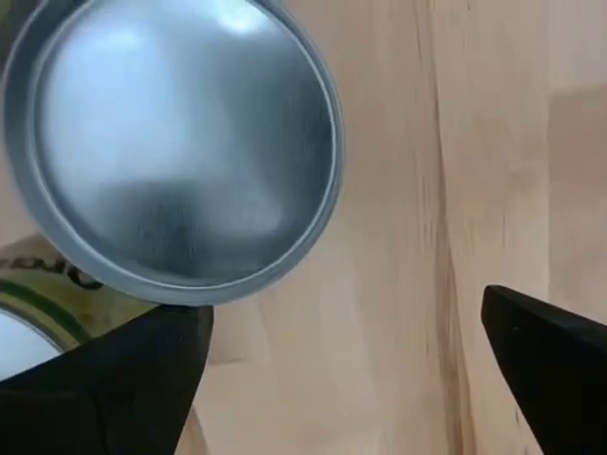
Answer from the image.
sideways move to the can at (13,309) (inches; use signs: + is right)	-3.2
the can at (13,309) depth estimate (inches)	3.7
